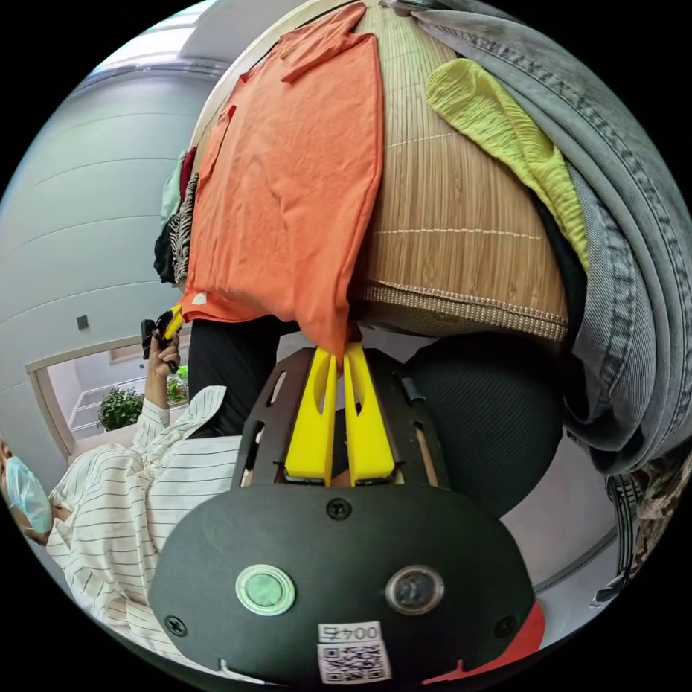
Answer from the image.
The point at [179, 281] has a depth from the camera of 0.61 m.
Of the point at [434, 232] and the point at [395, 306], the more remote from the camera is the point at [395, 306].
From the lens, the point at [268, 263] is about 0.21 m away.
